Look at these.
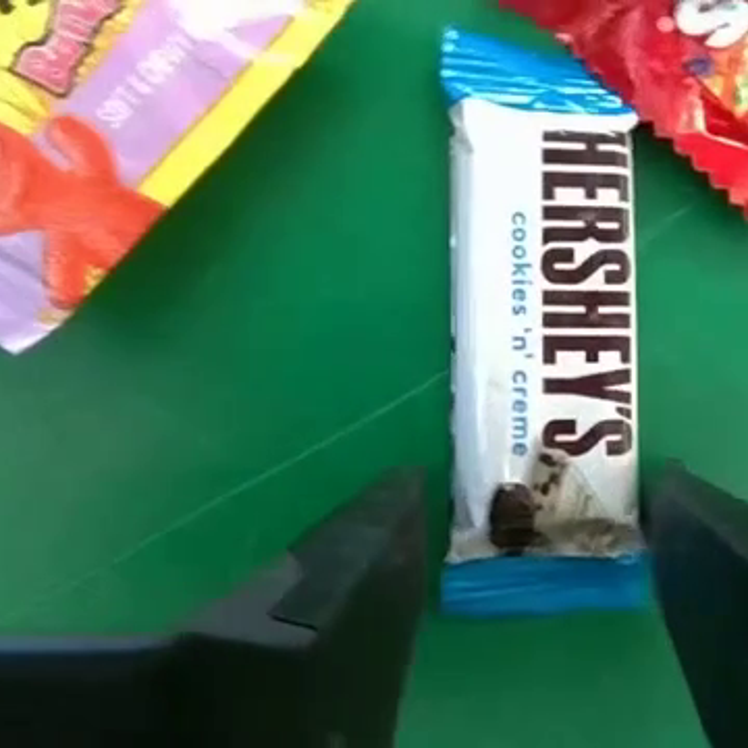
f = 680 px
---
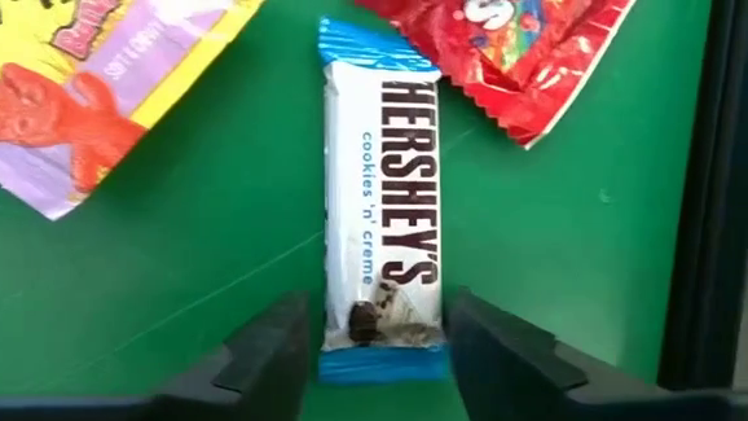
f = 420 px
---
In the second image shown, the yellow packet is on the left.
